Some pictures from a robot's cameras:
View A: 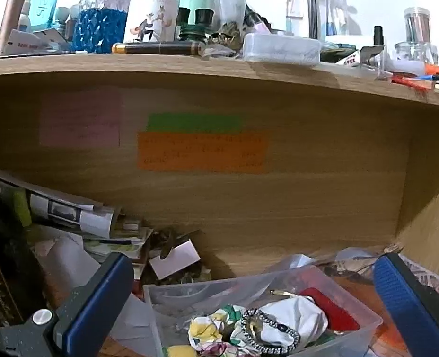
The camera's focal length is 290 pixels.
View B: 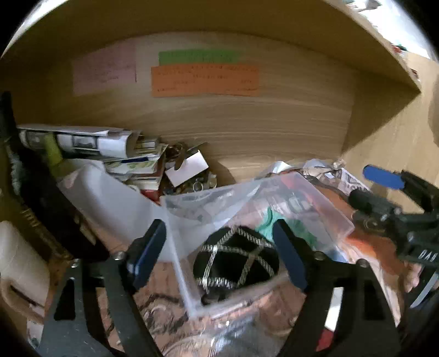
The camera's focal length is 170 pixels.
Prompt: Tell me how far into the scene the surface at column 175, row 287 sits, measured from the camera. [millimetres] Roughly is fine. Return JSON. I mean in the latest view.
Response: {"answer_mm": 191}

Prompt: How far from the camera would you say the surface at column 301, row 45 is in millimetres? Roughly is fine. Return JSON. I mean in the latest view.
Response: {"answer_mm": 234}

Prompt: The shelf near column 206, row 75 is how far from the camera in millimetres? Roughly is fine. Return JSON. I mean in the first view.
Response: {"answer_mm": 233}

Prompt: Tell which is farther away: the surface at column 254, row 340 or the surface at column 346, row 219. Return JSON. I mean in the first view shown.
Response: {"answer": "surface at column 346, row 219"}

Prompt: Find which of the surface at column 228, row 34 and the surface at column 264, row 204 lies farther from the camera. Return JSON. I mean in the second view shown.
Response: {"answer": "surface at column 264, row 204"}

